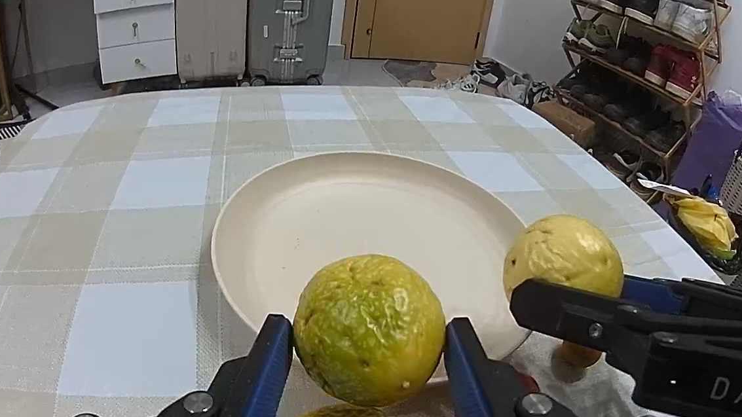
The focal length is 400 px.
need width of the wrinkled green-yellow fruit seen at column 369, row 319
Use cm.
4.4 centimeters

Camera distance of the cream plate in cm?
27.2 centimeters

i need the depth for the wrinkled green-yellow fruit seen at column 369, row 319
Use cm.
10.5 centimeters

